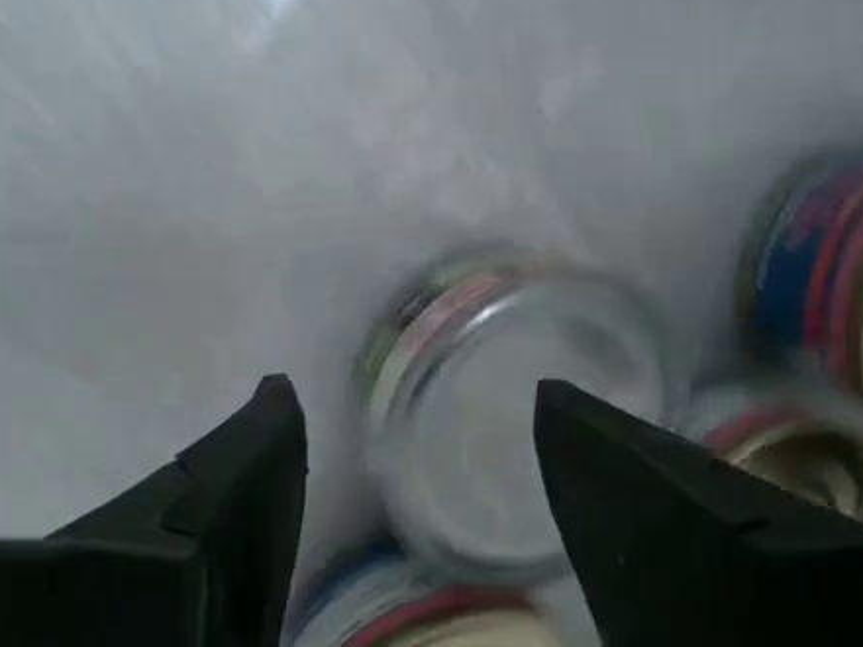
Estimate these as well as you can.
[request] In the camera on the hand, the tin near (471, 530) is how much up or down from the gripper center line, in millimetres? Use a full sentence.
[reply] From the hand camera's perspective, the tin near (471, 530) is offset from the gripper centerline by 58 mm down.
[request] How far should the hand move laterally to line up with the tin near (471, 530), in millimetres? Use a full sentence.
[reply] Measured sideways from the fingers, the position of the tin near (471, 530) is 17 mm to the right.
[request] How much approach distance remains between the fingertips and the tin near (471, 530), in millimetres? Use a full sentence.
[reply] In the pointing direction, the distance still to close between the jaws and the tin near (471, 530) is 36 mm.
